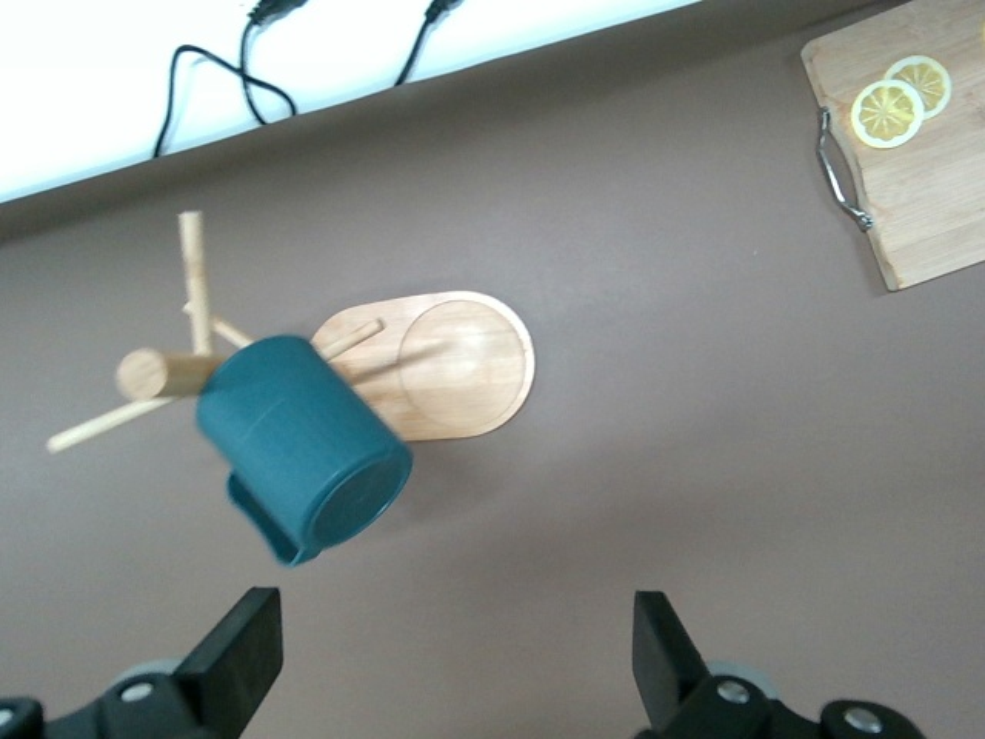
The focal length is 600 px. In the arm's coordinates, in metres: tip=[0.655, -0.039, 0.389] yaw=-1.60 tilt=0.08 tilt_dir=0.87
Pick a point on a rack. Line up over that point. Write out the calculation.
Rack: at (448, 362)
Going straight down, the gripper lands at: (515, 427)
Error right in the picture ≈ -0.061 m
Error up in the picture ≈ 0.062 m
Picture right, in the arm's axes = (cos(yaw), sin(yaw)) = (cos(-1.60), sin(-1.60)) = (-0.029, -1.000)
Picture up, in the arm's axes = (-sin(yaw), cos(yaw)) = (1.000, -0.029)
Move = error right · picture right + error up · picture up = -0.061 · (-0.029, -1.000) + 0.062 · (1.000, -0.029) = (0.064, 0.059) m
Target = tip + move = (0.655, -0.039) + (0.064, 0.059) = (0.719, 0.020) m
Length of the move = √(0.064² + 0.059²) = 0.087 m
Lined up before moving (within 0.02 m)? 0.087 ≥ 0.02, so no
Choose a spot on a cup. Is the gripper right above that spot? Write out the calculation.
Cup: at (300, 439)
Going straight down, the gripper lands at: (515, 427)
Error right in the picture ≈ -0.101 m
Error up in the picture ≈ 0.026 m (measured in the arm's xy plane; from this camera angle, the point appears below the landing spot)
Picture right, in the arm's axes = (cos(yaw), sin(yaw)) = (cos(-1.60), sin(-1.60)) = (-0.029, -1.000)
Picture up, in the arm's axes = (-sin(yaw), cos(yaw)) = (1.000, -0.029)
Move = error right · picture right + error up · picture up = -0.101 · (-0.029, -1.000) + 0.026 · (1.000, -0.029) = (0.029, 0.100) m
Target = tip + move = (0.655, -0.039) + (0.029, 0.100) = (0.684, 0.061) m
Length of the move = √(0.029² + 0.100²) = 0.104 m
Lined up (within 0.02 m)? 0.104 ≥ 0.02, so no
